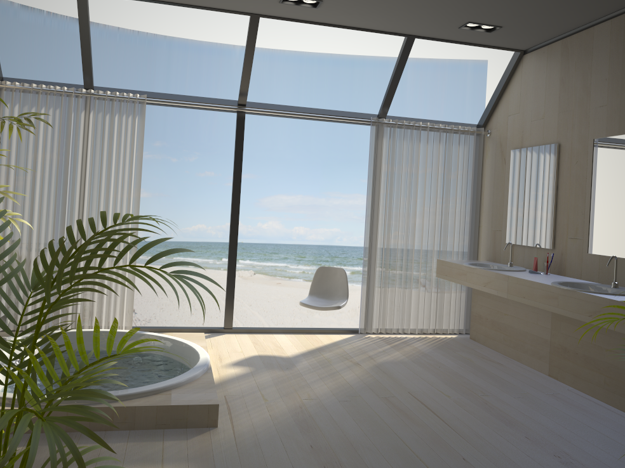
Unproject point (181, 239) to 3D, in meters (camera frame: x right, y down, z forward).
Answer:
(-3.52, 0.14, 15.12)

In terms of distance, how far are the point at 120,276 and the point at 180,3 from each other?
11.6 ft

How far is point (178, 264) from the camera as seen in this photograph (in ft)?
5.23

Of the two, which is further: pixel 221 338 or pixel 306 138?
pixel 306 138

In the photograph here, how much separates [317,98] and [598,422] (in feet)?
42.9

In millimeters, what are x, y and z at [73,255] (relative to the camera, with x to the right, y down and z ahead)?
(-657, 58, 1547)

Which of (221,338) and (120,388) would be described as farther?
(221,338)

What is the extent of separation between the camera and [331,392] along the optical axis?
12.3ft

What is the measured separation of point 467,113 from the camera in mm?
15366

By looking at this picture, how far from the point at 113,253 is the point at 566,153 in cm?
386

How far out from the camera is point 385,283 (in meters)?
5.49

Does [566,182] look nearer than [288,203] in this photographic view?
Yes

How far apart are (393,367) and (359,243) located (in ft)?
37.2

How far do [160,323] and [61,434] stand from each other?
1443 centimetres

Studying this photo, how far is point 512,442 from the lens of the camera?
3.13 meters

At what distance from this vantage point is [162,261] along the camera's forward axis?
15003mm

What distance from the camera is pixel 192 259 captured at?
15.2 metres

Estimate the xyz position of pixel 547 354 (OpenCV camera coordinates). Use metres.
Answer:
(1.84, 0.94, 4.48)

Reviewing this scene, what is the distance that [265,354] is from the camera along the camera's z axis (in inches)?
180

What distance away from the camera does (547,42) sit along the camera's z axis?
4758 millimetres

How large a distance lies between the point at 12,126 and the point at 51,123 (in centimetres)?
227

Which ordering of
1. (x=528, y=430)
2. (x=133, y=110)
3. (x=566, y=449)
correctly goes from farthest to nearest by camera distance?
(x=133, y=110)
(x=528, y=430)
(x=566, y=449)

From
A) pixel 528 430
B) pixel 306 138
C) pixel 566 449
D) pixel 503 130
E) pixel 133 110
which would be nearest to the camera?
pixel 566 449
